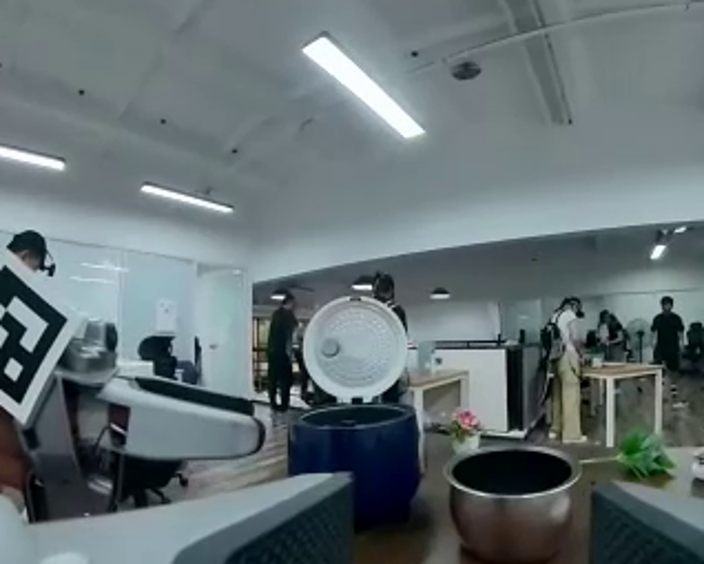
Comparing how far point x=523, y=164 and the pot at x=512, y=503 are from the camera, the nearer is the pot at x=512, y=503.
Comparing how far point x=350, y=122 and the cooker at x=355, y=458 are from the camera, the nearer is the cooker at x=355, y=458.
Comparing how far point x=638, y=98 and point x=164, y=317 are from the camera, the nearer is point x=638, y=98.
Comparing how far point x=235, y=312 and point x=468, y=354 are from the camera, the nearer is point x=468, y=354.
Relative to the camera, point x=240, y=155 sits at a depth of 4.94 metres.
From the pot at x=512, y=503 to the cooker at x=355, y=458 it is 0.30 metres.
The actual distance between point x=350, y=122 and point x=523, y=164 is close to 2.09 metres.
